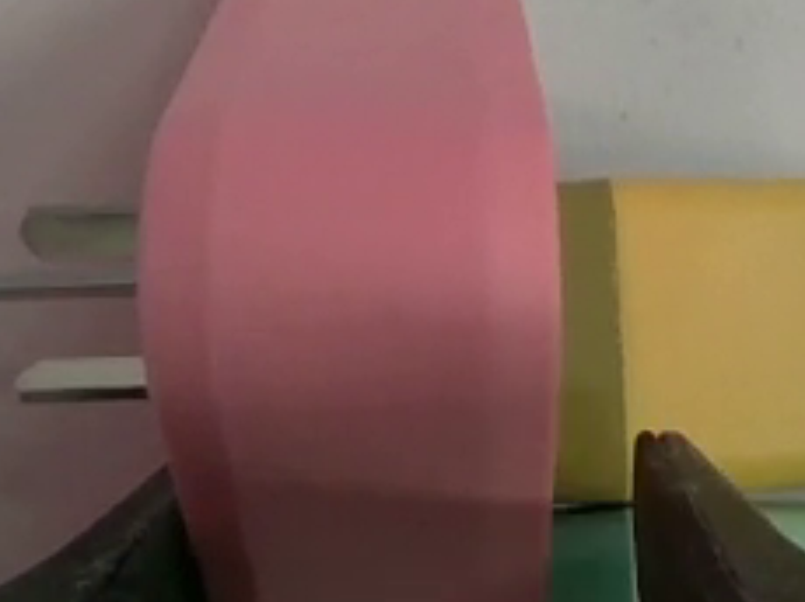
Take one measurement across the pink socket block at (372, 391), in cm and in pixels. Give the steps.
Actual size ≈ 3.2 cm
Edges: (152, 391), (558, 391)
Size in the image = 558 − 152 = 406 px
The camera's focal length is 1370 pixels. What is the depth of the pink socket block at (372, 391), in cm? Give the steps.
Distance from the camera = focal length × actual size ÷ size in the image = 1370 × 3.2 ÷ 406 = 10.8 cm
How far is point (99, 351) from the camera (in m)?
0.18
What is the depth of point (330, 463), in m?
0.11
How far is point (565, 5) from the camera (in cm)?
26.4
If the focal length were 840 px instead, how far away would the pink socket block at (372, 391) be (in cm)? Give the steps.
Distance from the camera = focal length × actual size ÷ size in the image = 840 × 3.2 ÷ 406 = 6.6 cm
